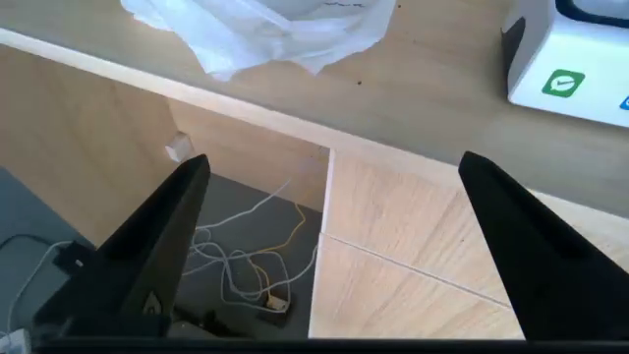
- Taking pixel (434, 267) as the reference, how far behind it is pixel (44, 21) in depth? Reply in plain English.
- The offset in depth of pixel (44, 21) relative to pixel (434, 267) is 2.6 inches.
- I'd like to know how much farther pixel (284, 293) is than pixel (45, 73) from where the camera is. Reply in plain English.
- Relative to pixel (45, 73), pixel (284, 293) is further back by 16.7 inches.
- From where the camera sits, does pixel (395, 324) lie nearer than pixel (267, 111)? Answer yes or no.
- No
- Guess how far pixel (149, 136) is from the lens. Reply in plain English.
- Relative to the camera, pixel (149, 136) sits at a depth of 47.6 inches.
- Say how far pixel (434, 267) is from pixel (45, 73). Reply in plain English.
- The direct distance between pixel (434, 267) and pixel (45, 73) works out to 39.7 inches.
